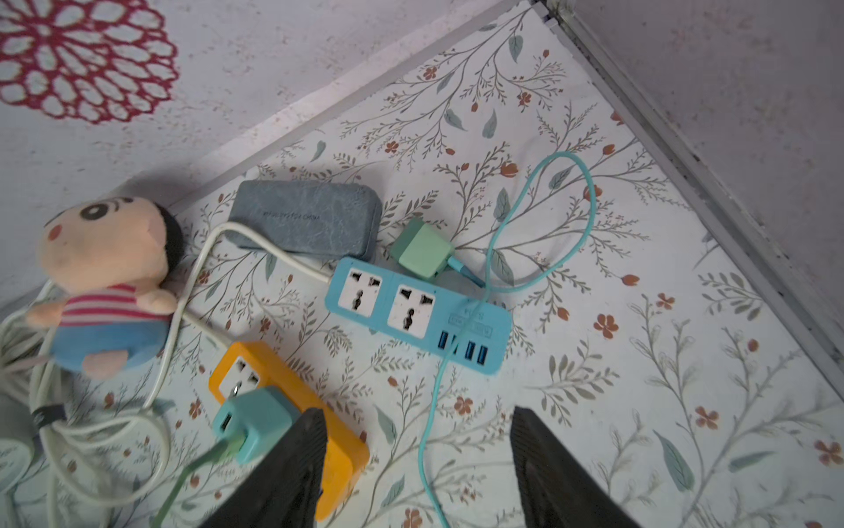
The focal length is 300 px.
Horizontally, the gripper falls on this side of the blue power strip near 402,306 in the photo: right
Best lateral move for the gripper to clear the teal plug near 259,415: right.
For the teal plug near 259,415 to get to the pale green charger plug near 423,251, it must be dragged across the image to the right.
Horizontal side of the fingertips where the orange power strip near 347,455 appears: left
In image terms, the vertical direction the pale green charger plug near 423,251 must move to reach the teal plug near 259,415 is down.
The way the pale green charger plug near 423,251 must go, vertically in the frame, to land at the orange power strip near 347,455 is down.
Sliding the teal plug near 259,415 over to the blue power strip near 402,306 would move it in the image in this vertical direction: up.
